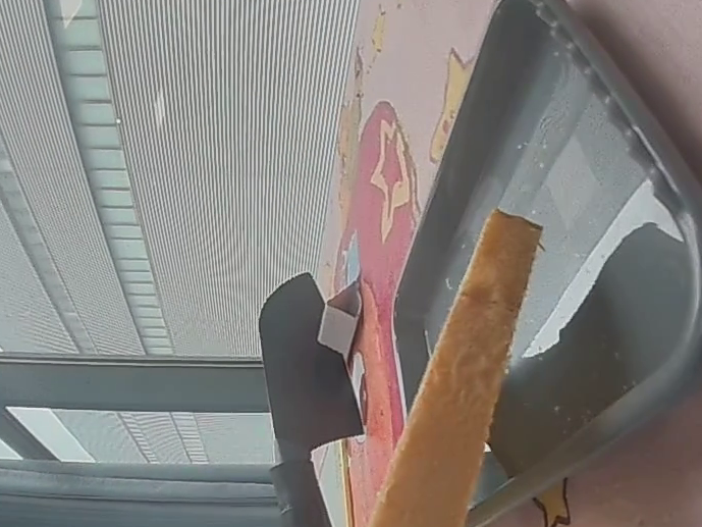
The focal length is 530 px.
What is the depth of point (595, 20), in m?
0.106
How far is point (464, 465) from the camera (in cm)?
7.2
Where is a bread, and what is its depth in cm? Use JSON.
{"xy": [444, 428], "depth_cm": 7.5}
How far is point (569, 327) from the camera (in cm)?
11.5
